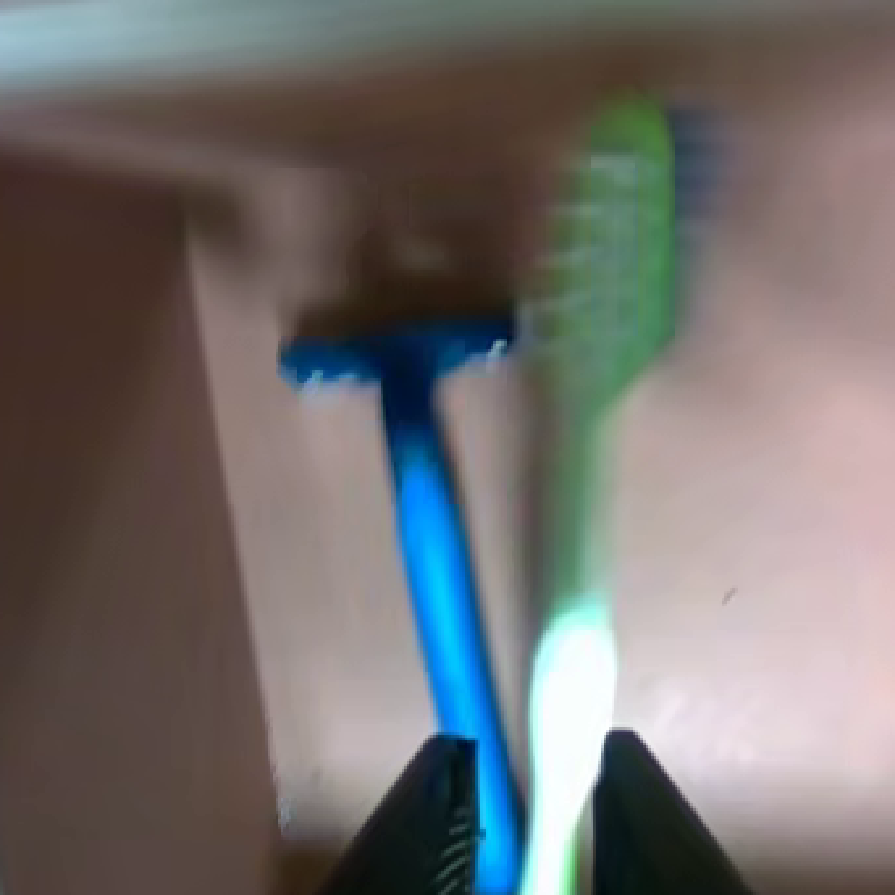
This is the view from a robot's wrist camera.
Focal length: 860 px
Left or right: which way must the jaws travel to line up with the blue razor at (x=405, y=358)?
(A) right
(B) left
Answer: (B) left
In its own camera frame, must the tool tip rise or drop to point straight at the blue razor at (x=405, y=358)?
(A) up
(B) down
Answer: (A) up
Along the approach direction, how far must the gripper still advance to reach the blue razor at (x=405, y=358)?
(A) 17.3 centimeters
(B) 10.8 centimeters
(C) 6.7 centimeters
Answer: (C) 6.7 centimeters
